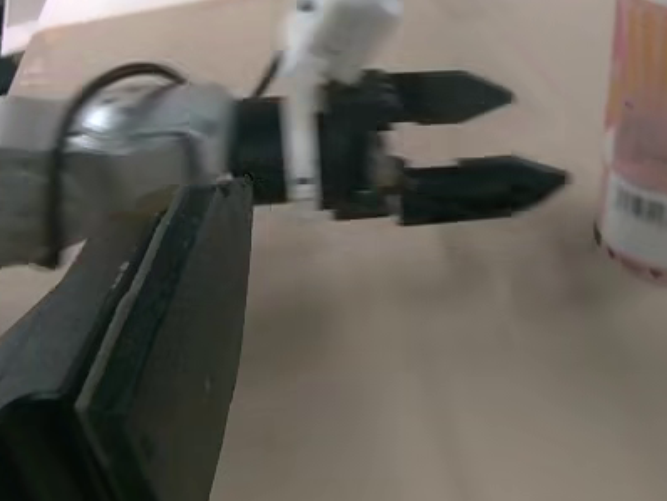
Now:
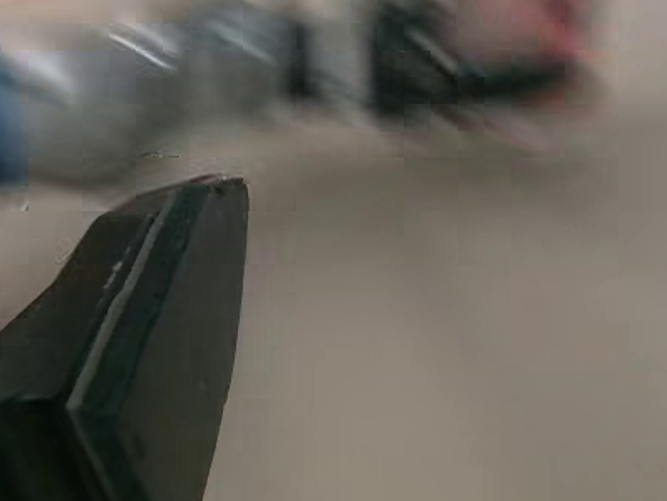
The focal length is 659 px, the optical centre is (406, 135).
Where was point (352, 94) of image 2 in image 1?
moved
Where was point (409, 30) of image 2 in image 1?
moved
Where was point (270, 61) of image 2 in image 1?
moved
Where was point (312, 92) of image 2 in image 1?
moved
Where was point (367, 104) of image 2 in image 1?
moved
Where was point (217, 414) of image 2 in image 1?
on the gripper
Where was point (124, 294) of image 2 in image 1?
on the gripper
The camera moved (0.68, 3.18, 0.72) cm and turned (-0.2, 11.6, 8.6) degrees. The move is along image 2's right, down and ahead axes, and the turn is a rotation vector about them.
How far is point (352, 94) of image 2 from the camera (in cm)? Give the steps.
In image 1: it moved, so can't triangulate
Depth: about 28.0 cm
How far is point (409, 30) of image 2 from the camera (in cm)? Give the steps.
In image 1: it moved, so can't triangulate
Depth: about 26.7 cm
